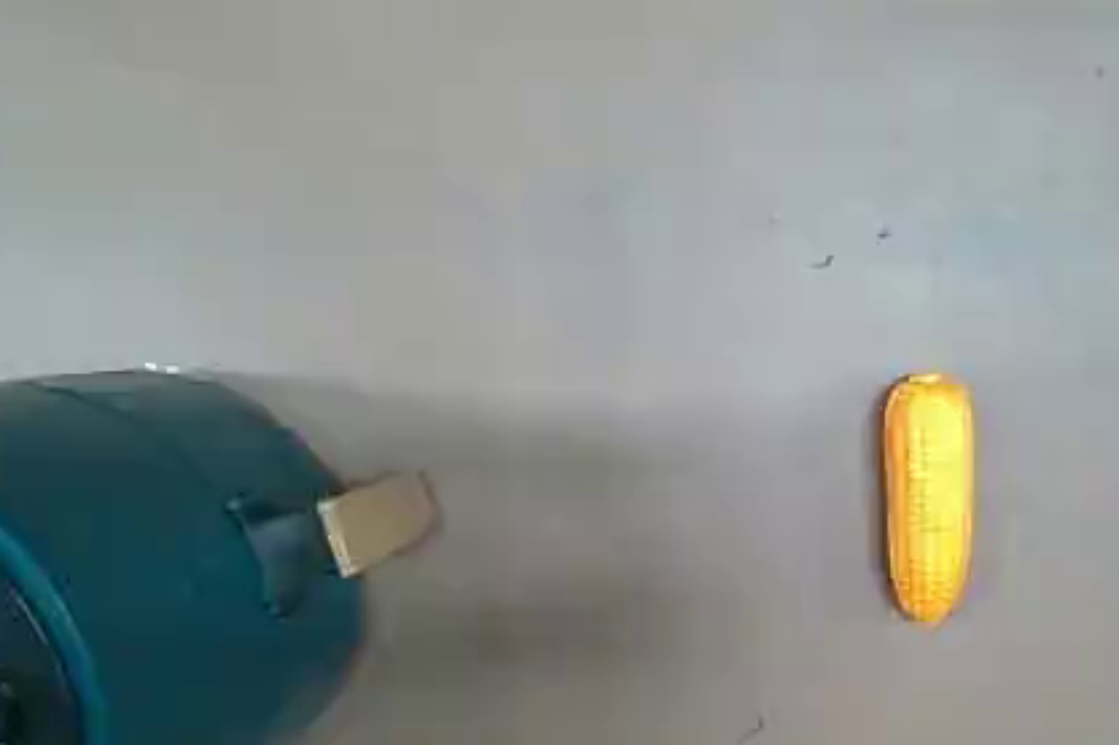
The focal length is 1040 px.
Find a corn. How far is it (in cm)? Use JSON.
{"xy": [929, 418], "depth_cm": 53.6}
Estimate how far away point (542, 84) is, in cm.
54.6
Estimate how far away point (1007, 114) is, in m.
0.55
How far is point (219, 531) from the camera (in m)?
0.43
